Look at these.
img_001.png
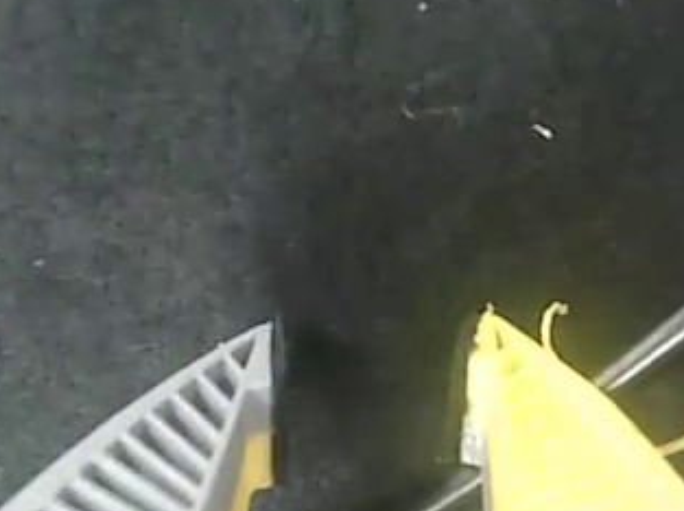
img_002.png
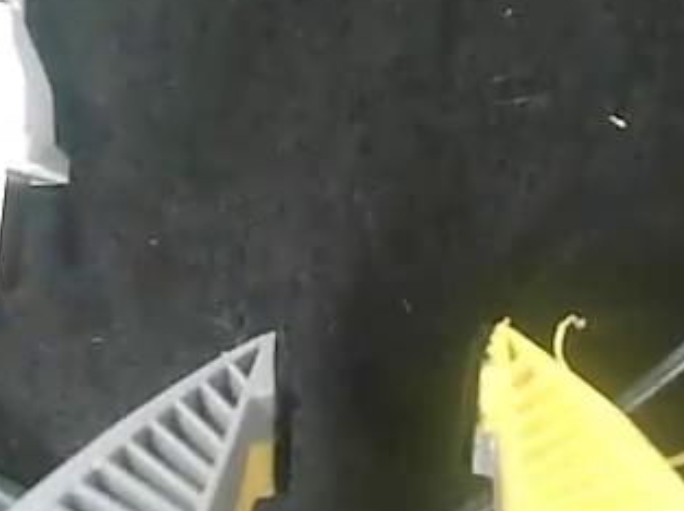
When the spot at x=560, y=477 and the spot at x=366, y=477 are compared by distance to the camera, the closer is the spot at x=560, y=477.
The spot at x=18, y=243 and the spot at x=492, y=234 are 2.5 in apart.
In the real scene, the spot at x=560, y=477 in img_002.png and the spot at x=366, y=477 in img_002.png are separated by 1.6 in, point to point.
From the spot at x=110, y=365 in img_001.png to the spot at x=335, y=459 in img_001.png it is 1.2 in.
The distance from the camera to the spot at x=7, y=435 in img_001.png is 5.2 in.
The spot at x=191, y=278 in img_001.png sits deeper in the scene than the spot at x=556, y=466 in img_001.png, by 1.1 in.
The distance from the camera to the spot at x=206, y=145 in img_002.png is 5.4 in.
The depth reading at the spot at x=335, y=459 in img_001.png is 5.1 in.
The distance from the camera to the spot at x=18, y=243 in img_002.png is 5.4 in.
